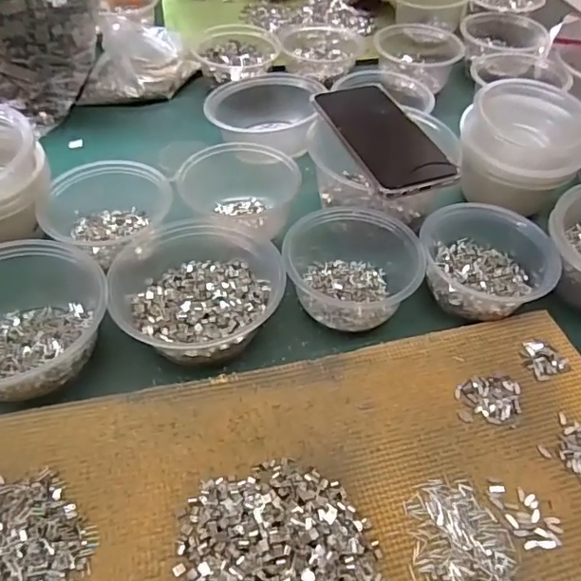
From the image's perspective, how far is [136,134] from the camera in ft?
2.130

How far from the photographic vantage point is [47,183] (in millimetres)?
477

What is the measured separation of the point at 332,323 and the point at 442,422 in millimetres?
117

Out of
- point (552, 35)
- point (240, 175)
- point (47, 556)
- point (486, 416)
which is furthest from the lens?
point (552, 35)

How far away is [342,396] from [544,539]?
0.159 metres

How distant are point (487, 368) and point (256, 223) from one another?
259mm

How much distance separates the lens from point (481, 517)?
1.143 ft

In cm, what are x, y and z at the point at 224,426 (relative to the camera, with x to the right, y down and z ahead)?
(-4.8, 10.0, 39.1)

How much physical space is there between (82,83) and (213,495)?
550 mm

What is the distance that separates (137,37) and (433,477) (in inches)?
24.26

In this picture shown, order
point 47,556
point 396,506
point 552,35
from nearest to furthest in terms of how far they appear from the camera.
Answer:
point 47,556
point 396,506
point 552,35

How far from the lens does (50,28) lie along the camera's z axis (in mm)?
588

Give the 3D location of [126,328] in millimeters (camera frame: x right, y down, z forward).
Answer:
(-118, 28, 387)

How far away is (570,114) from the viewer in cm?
52.5

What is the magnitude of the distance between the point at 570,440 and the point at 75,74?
651mm

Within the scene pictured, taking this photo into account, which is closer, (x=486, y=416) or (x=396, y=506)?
(x=396, y=506)

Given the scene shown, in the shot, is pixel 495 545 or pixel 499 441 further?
pixel 499 441

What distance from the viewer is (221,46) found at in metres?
0.704

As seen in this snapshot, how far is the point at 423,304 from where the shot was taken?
1.582 ft

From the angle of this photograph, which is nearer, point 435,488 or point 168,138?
point 435,488

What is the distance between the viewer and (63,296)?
44.4 centimetres

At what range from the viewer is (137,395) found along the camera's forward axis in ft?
1.322

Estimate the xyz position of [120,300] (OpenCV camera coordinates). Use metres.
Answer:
(-0.131, 0.008, 0.411)
